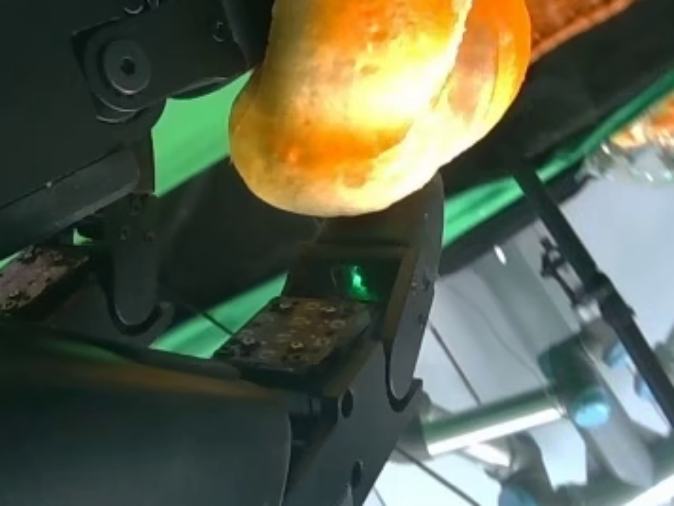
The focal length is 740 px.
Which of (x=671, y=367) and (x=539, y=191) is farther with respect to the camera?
(x=671, y=367)

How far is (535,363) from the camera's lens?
1564 mm

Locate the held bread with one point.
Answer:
[397, 8]

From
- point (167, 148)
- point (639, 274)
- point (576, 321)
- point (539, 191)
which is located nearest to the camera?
point (167, 148)

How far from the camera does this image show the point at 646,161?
95.4 cm

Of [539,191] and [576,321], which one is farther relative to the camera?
[576,321]

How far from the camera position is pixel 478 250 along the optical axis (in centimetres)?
128.5

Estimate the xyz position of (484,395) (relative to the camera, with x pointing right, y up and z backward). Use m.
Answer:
(0.330, -0.319, -1.683)

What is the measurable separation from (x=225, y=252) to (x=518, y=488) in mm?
944

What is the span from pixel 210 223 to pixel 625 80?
0.515 metres

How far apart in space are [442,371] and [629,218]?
553 mm

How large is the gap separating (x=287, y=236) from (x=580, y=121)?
371 millimetres

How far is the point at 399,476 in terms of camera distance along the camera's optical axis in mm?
1725

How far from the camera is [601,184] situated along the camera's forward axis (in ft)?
5.600

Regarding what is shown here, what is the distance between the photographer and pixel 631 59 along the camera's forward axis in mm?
865

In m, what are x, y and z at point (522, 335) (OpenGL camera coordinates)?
(0.377, -0.166, -1.528)

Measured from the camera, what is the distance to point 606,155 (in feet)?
3.231

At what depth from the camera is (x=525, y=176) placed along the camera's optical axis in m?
0.834
